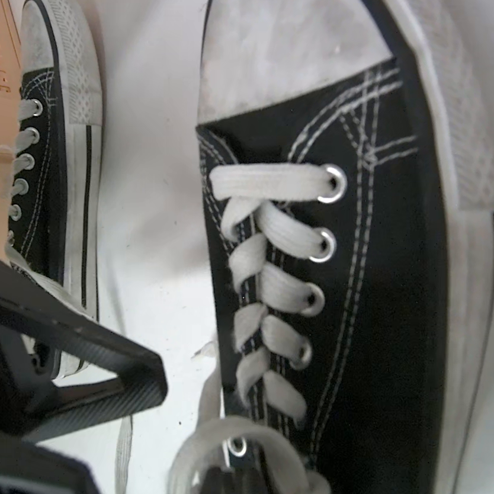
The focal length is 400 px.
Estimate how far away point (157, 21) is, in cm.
21.4
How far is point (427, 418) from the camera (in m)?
0.097
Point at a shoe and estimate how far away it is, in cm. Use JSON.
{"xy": [52, 215], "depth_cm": 26.8}
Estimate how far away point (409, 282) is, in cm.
9.6
